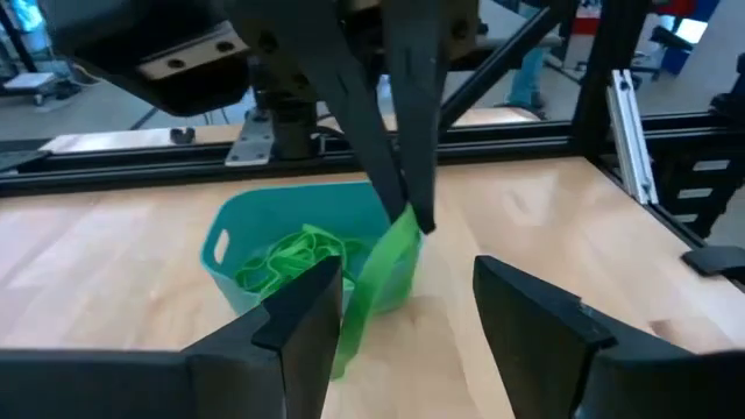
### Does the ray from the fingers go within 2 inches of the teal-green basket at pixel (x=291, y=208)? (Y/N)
N.

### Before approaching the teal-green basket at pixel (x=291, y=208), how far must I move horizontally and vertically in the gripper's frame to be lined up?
Left: 3.3 inches; down: 2.1 inches.

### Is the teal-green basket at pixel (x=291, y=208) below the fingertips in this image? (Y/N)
N.

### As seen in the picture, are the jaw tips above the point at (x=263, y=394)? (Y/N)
Y.

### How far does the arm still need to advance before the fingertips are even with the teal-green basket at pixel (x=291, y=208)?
8.5 inches.

